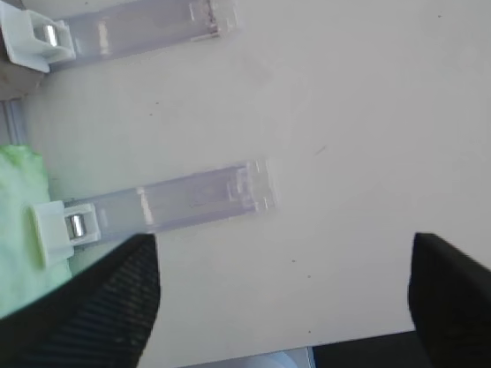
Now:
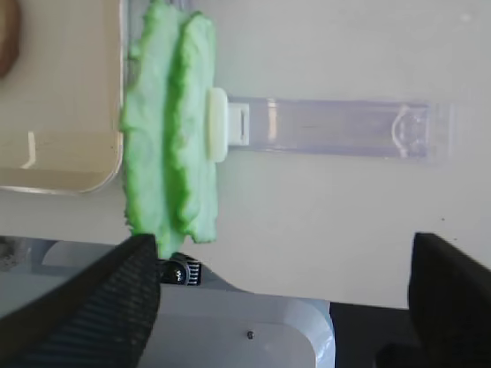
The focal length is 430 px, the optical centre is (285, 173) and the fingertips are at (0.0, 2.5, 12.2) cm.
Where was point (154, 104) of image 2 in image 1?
out of view
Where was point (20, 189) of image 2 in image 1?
out of view
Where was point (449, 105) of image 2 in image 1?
[264, 159]
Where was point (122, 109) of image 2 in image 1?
out of view
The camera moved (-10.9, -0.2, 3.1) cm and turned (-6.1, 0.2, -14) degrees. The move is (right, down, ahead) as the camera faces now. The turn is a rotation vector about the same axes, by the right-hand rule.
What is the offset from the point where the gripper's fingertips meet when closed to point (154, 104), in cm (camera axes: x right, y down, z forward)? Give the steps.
Same point in image 1: out of view, so can't triangulate
Depth ≈ 16.5 cm
Right of the camera = (x - centre x) * depth / focal length = (154 - 285) * 16.5 / 430 = -5.0 cm
Down from the camera = (y - centre y) * depth / focal length = (104 - 173) * 16.5 / 430 = -2.6 cm
From the fingertips = (right, down, depth) - fingertips = (-5.0, -2.6, 16.5) - (0.0, 2.5, 12.2) = (-5.0, -5.1, 4.3) cm
Between the fingers? no
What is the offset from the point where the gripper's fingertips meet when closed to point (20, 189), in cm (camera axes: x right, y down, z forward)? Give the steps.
Same point in image 1: out of view, so can't triangulate
Depth ≈ 26.5 cm
Right of the camera ≈ -16.1 cm
Down from the camera ≈ 1.0 cm
From the fingertips = (right, down, depth) - fingertips = (-16.1, 1.0, 26.5) - (0.0, 2.5, 12.2) = (-16.1, -1.5, 14.3) cm
Between the fingers? no
